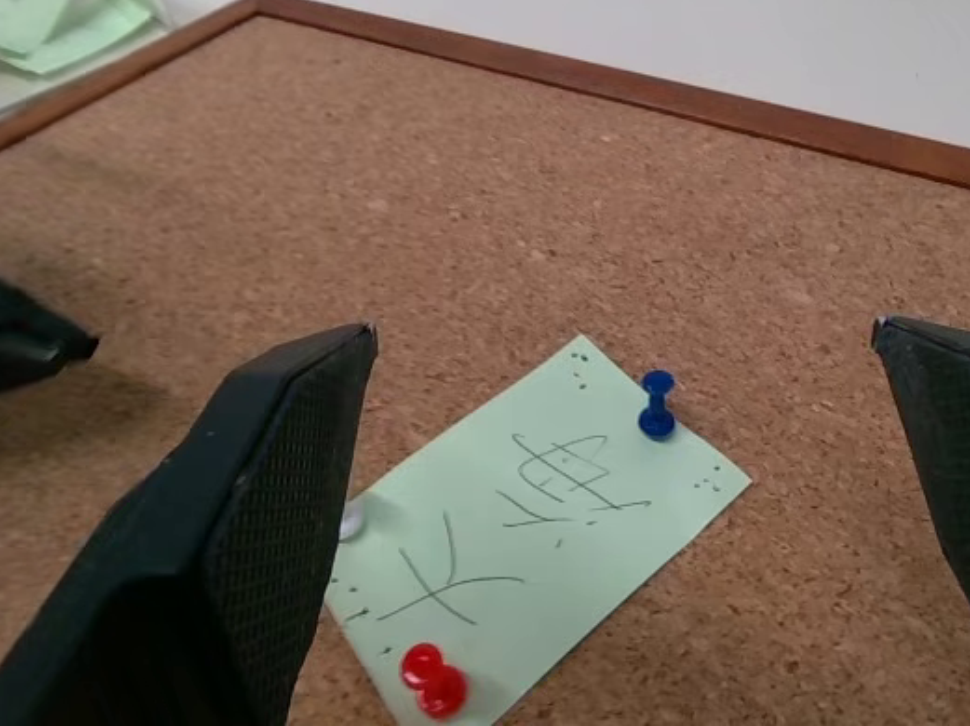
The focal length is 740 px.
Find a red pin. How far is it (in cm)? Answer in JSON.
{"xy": [432, 680], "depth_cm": 11.6}
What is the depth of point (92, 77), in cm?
28.1
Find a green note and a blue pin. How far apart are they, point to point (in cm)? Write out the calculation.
Green note: at (524, 533), depth ~ 13.8 cm
Blue pin: at (660, 403), depth ~ 14.6 cm
Difference across the image ~ 3.5 cm
Depth difference = 14.6 - 13.8 = 0.8 cm
Distance = sqrt(difference across the image**2 + depth difference**2) = sqrt(3.5**2 + 0.8**2) = 3.6 cm
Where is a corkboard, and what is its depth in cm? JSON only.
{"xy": [337, 203], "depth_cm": 21.6}
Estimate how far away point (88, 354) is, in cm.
14.6
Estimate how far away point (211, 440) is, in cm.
6.7
